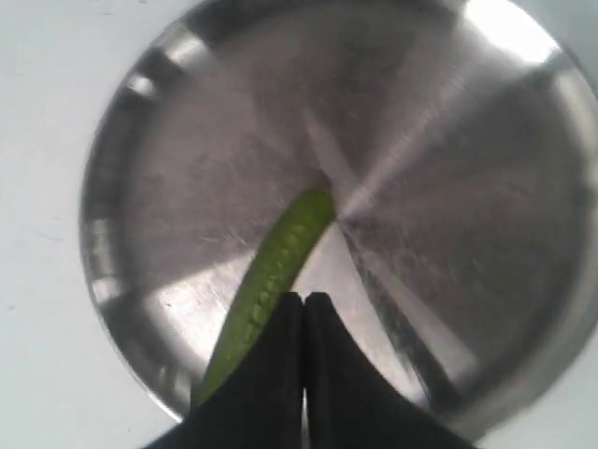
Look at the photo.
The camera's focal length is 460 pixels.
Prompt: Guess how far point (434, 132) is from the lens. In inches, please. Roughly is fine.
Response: 9

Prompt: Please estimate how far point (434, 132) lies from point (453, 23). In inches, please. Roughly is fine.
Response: 2

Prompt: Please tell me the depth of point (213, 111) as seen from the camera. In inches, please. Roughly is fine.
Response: 9

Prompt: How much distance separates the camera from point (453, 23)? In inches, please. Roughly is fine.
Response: 9

